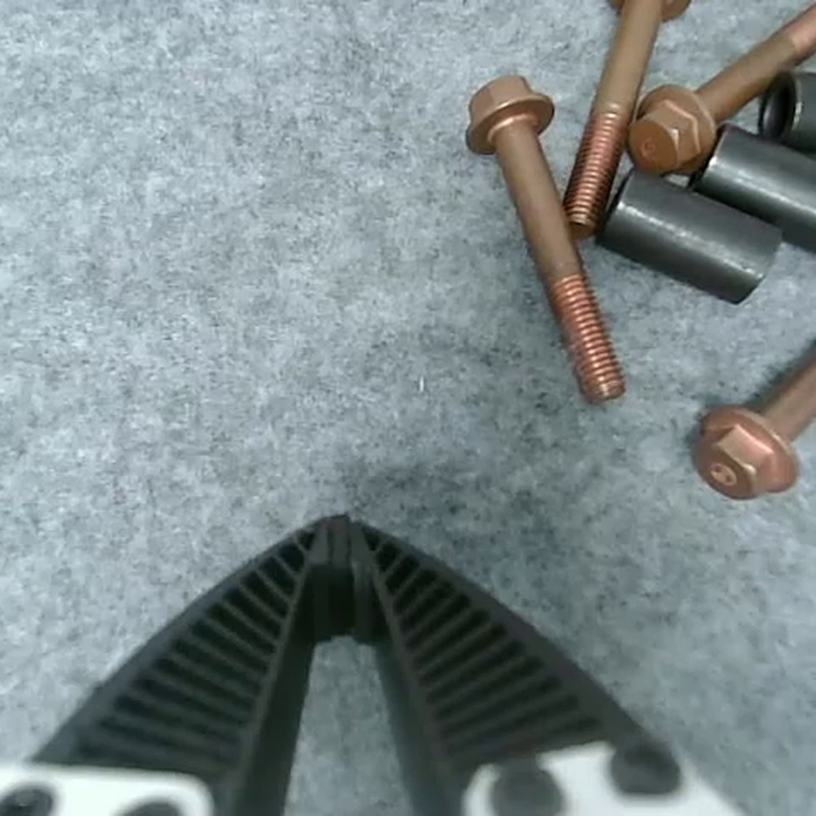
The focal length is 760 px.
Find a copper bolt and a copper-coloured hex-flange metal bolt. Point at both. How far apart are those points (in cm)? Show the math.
Copper bolt: at (510, 114), depth ≈ 17.1 cm
Copper-coloured hex-flange metal bolt: at (674, 135), depth ≈ 16.9 cm
Difference across the image ≈ 3.6 cm
Depth difference = 17.1 − 16.9 = 0.2 cm
Distance = √(difference across the image² + depth difference²) = √(3.6² + 0.2²) = 3.6 cm
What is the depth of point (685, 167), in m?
0.17
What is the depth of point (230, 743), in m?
0.08
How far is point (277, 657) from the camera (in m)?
0.10
